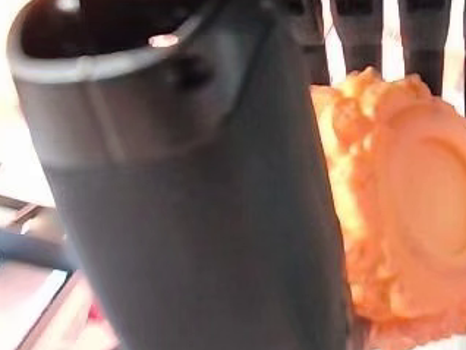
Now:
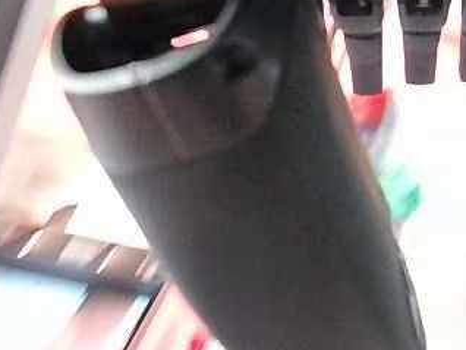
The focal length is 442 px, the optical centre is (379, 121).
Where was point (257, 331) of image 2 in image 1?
on the gripper
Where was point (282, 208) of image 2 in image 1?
on the gripper
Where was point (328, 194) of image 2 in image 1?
on the gripper
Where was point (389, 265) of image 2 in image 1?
on the gripper
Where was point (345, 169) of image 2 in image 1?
on the gripper
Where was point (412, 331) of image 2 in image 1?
on the gripper
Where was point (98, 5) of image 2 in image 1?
on the gripper
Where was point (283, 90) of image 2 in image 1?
on the gripper
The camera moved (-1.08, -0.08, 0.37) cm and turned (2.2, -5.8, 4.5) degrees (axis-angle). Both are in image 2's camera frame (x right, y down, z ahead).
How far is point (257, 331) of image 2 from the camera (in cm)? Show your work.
Same point in image 1: it moves with the camera, so can't triangulate
Depth ≈ 8.2 cm
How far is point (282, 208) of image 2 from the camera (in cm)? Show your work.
Same point in image 1: it moves with the camera, so can't triangulate
Depth ≈ 6.8 cm
